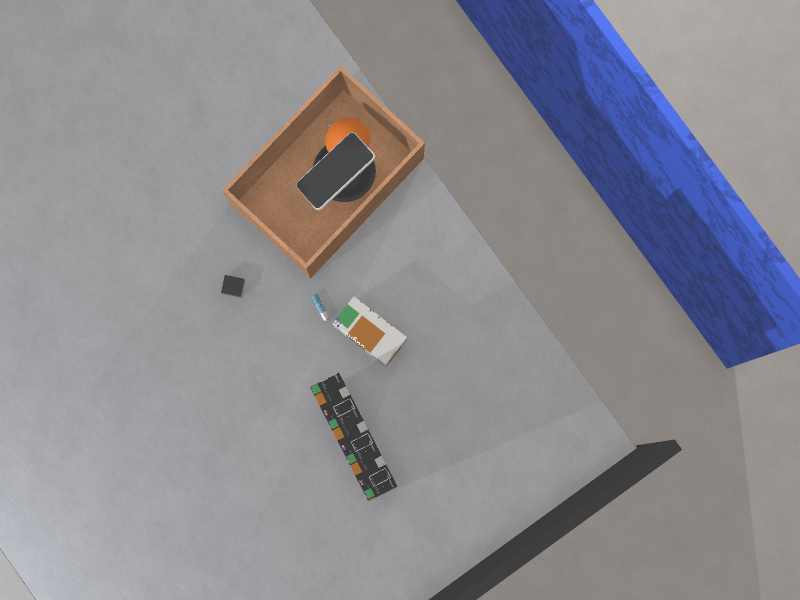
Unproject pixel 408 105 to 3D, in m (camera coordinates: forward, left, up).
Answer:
(4.437, -0.019, 0.433)

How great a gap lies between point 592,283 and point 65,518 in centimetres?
138.7

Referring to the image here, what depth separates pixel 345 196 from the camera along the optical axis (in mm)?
3601

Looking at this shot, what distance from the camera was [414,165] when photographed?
3.589m

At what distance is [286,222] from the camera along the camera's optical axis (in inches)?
142.25

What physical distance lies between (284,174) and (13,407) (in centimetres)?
64.3

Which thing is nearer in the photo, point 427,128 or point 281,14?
point 281,14

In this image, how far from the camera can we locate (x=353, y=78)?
3.468 meters

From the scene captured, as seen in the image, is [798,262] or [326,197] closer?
[326,197]

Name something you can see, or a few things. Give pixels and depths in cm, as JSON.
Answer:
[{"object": "box", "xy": [369, 331], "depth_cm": 352.0}]

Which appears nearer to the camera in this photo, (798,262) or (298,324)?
(298,324)

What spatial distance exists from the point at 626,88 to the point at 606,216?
91.9 cm

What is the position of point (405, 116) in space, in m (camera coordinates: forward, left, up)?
(4.435, -0.012, 0.408)

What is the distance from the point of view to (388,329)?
11.551ft

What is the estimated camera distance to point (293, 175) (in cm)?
362.1

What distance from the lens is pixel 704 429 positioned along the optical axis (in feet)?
14.346

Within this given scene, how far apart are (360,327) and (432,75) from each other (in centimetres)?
108.3

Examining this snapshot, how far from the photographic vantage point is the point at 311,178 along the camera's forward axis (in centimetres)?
350.5
